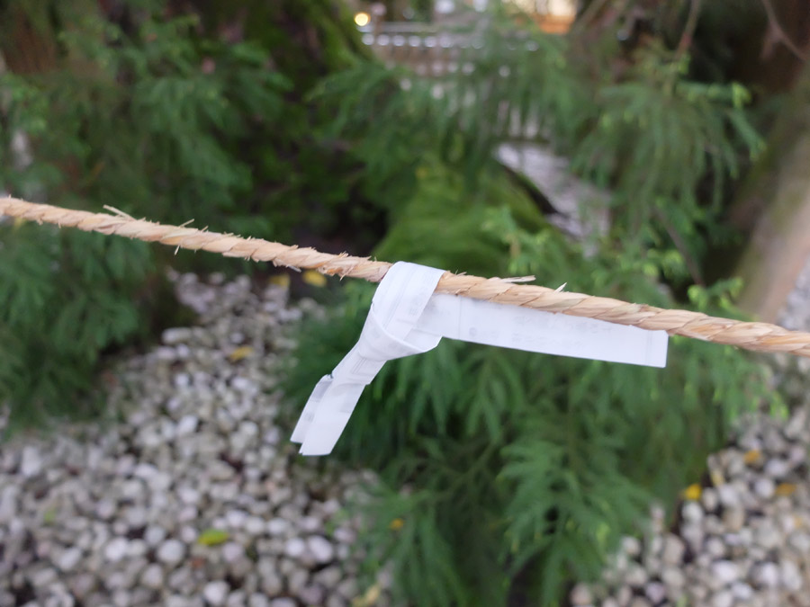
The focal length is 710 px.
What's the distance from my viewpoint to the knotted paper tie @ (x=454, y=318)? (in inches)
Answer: about 8.9 inches
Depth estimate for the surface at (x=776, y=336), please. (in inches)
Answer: about 8.3 inches
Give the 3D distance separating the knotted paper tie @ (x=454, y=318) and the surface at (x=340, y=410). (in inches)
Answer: about 2.1 inches
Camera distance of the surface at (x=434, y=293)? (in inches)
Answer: about 8.8 inches
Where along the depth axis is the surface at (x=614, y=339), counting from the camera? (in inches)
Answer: about 8.9 inches
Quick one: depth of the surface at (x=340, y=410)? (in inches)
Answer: about 9.5 inches
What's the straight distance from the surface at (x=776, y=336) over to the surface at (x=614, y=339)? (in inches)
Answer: about 1.8 inches
